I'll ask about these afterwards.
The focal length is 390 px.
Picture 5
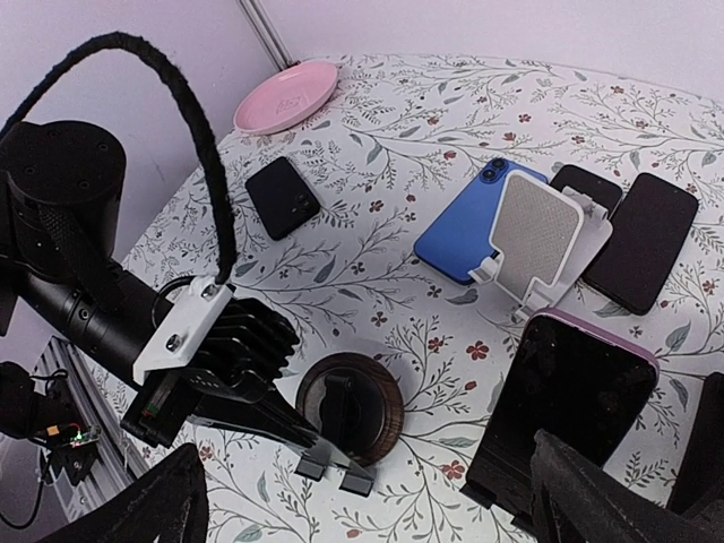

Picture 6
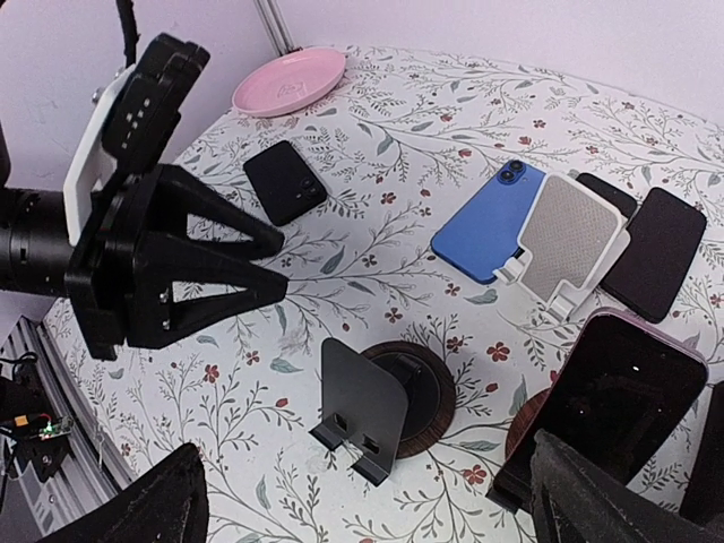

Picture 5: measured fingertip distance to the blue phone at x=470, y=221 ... 11.7 inches
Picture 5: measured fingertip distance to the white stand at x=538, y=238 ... 8.2 inches
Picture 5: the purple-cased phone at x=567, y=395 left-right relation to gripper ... right
